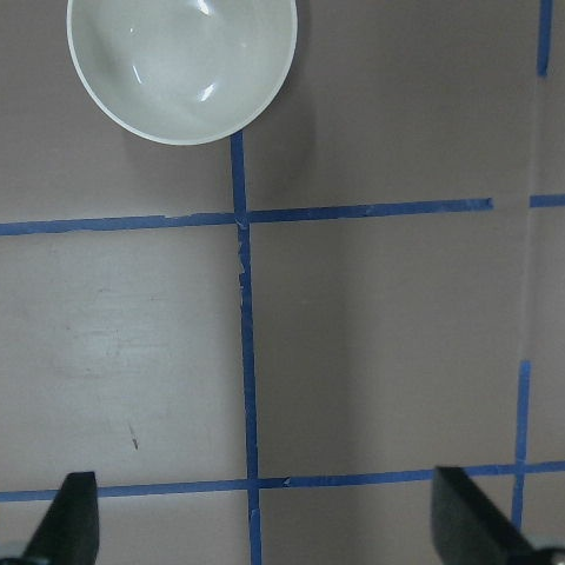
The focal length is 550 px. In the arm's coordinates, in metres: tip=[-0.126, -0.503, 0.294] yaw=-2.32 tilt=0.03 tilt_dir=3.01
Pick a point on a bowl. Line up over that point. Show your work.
Bowl: at (183, 71)
Going straight down, the gripper lands at: (229, 303)
Gap right in the image: about -0.032 m
Gap up in the image: about 0.186 m
Image right, in the arm's axes = (cos(yaw), sin(yaw)) = (cos(-2.32), sin(-2.32)) = (-0.681, -0.732)
Image up, in the arm's axes = (-sin(yaw), cos(yaw)) = (0.732, -0.681)
Move = gap right * image right + gap up * image up = -0.032 * (-0.681, -0.732) + 0.186 * (0.732, -0.681) = (0.158, -0.103) m
Target = tip + move = (-0.126, -0.503) + (0.158, -0.103) = (0.032, -0.606) m
Distance to move = sqrt(0.158^2 + (-0.103)^2) = 0.189 m
Lined up already (within 0.02 m)? 0.189 >= 0.02, so no
